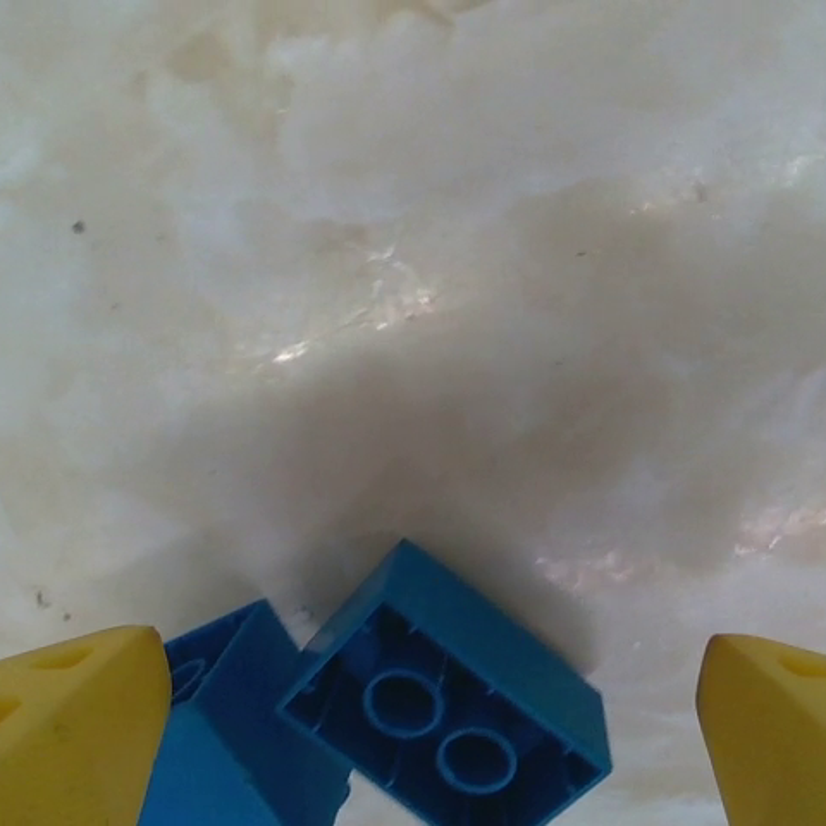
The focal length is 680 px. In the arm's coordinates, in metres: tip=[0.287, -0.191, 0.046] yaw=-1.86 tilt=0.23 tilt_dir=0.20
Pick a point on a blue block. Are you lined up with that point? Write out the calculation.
Blue block: pixel (422, 687)
Going straight down, the gripper lands at: (445, 601)
Offset right in the picture ≈ -0.003 m
Offset up in the picture ≈ -0.017 m
Picture right, in the arm's axes = (cos(yaw), sin(yaw)) = (cos(-1.86), sin(-1.86)) = (-0.285, -0.958)
Picture up, in the arm's axes = (-sin(yaw), cos(yaw)) = (0.958, -0.285)
Move = offset right × picture right + offset up × picture up = -0.003 × (-0.285, -0.958) + (-0.017) × (0.958, -0.285) = (-0.015, 0.008) m
Target = tip + move = (0.287, -0.191) + (-0.015, 0.008) = (0.272, -0.183) m
Distance to move = √((-0.015)² + 0.008²) = 0.017 m
Lined up (within 0.02 m)? 0.017 < 0.02, so yes
